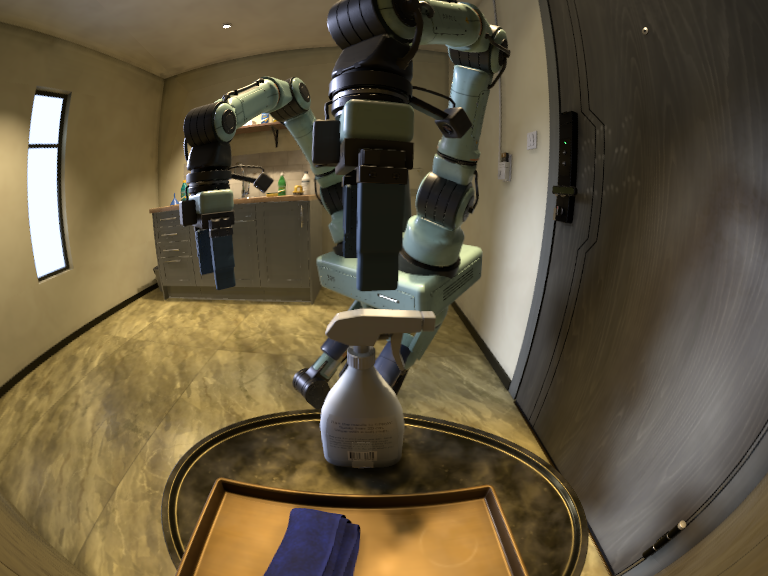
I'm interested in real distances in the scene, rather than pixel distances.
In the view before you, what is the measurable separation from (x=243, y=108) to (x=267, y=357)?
149.7cm

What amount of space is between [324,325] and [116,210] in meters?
2.379

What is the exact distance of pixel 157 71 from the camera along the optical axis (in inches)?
71.17

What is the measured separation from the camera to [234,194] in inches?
101.74

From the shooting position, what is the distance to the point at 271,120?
2374 mm

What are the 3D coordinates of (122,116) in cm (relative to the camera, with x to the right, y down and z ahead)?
(-254.6, -167.0, 162.1)

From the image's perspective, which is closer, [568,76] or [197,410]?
[568,76]

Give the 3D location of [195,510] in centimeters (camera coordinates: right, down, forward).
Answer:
(-24.3, 28.7, 23.7)

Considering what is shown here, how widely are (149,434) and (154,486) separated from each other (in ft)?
1.006

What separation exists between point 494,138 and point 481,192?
1.282 ft

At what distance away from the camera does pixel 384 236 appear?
185mm

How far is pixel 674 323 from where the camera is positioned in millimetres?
444

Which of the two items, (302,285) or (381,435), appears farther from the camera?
(302,285)

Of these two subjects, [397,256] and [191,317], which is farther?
[191,317]

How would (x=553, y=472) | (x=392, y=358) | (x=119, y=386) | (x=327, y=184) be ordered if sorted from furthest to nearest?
(x=119, y=386), (x=327, y=184), (x=392, y=358), (x=553, y=472)

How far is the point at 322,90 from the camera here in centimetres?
231.0

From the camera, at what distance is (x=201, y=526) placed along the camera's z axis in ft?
0.657

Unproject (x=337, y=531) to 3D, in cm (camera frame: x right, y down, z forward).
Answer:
(-5.0, 26.3, 23.2)

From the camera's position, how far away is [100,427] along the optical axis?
78.3 centimetres

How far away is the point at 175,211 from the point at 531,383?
290.7cm

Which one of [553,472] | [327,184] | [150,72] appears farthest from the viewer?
[150,72]

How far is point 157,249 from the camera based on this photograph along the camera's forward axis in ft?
7.039

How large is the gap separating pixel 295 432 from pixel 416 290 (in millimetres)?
356
